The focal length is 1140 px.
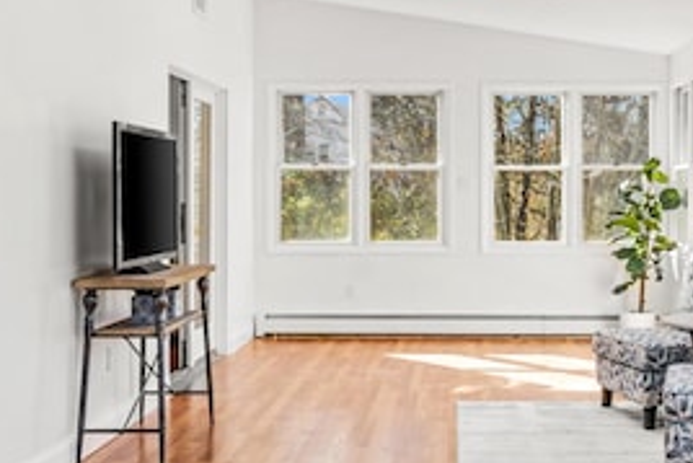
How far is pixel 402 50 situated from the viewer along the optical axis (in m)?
9.67

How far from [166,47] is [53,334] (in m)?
2.38

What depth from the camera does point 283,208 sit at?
32.5ft

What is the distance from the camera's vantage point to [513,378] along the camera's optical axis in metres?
7.51

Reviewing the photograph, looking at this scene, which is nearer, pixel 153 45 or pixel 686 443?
pixel 686 443

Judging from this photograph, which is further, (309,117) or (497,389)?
(309,117)

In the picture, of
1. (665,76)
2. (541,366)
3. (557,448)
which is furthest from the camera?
(665,76)

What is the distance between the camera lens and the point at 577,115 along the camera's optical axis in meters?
9.68

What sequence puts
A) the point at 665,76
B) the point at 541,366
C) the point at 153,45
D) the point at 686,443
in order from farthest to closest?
the point at 665,76, the point at 541,366, the point at 153,45, the point at 686,443

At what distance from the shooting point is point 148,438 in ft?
19.2

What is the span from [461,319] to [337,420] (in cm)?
366

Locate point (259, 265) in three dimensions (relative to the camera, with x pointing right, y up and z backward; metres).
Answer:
(-0.73, -0.28, -9.84)

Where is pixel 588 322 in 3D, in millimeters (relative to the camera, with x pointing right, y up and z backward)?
(2074, -775, -9649)

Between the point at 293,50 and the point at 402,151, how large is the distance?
4.14 feet

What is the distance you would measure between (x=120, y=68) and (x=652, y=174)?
14.9 feet

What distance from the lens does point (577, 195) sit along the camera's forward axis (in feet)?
31.9

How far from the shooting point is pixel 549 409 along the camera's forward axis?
6.39 metres

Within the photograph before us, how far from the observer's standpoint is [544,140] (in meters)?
9.76

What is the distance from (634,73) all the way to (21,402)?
254 inches

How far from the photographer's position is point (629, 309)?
9508mm

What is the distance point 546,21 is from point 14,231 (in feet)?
18.0

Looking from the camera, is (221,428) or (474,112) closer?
(221,428)

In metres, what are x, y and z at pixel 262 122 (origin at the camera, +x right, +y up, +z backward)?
(-0.71, 0.93, -9.77)
